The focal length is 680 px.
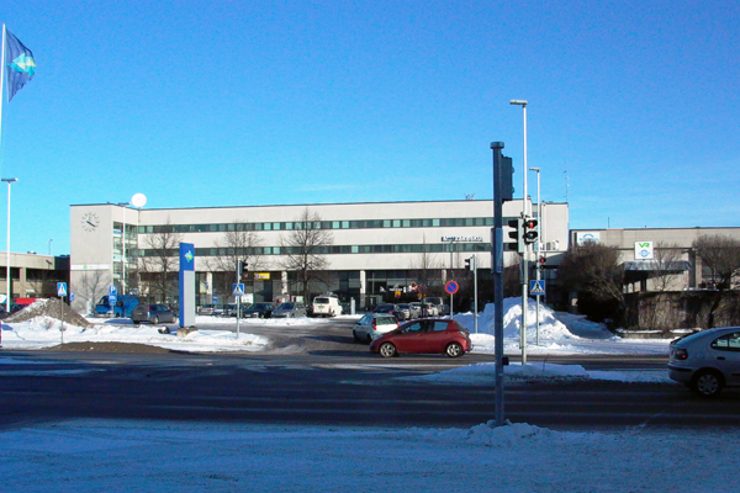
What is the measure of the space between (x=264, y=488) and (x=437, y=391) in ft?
30.9

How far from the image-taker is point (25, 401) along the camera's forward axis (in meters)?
13.8

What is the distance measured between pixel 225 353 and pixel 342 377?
11.9m

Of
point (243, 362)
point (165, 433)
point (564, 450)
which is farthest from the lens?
point (243, 362)

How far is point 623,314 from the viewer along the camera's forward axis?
3844cm

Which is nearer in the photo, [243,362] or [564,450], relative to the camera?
[564,450]

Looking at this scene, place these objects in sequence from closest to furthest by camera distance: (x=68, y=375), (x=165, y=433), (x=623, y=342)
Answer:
1. (x=165, y=433)
2. (x=68, y=375)
3. (x=623, y=342)

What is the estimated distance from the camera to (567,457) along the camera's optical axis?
7867 millimetres

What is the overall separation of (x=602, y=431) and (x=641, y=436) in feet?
2.68

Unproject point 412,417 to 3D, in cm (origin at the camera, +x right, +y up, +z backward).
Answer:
(74, -297, -1186)

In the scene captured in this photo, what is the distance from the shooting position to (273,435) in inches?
388

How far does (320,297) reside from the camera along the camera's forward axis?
66.4 m

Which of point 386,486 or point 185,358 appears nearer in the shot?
point 386,486

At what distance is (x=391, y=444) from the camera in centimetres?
880

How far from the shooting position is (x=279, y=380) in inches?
703

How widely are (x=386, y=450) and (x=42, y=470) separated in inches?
151

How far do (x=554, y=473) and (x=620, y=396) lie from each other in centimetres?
824

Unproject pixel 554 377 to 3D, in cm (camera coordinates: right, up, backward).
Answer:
(462, -329, -1711)

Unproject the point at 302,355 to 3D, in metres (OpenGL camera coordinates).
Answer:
(-2.77, -4.49, -28.11)

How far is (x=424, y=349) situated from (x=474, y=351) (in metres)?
3.82

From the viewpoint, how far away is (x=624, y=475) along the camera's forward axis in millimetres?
7098

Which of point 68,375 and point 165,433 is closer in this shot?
point 165,433

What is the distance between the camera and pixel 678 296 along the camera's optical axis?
35656 millimetres
